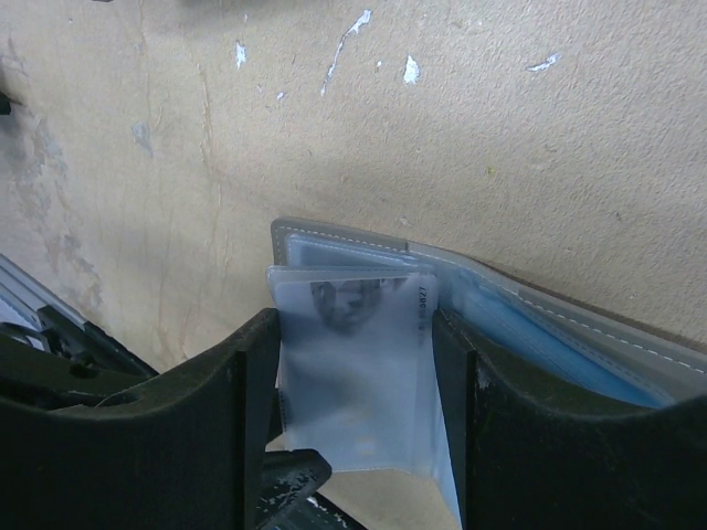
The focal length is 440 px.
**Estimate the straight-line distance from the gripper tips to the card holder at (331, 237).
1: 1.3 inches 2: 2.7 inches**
1: 1.3 inches

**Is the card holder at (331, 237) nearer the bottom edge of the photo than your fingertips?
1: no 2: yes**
1: no

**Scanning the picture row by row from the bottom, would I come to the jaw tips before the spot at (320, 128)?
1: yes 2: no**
1: yes

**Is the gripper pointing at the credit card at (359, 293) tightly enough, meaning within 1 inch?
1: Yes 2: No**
1: Yes

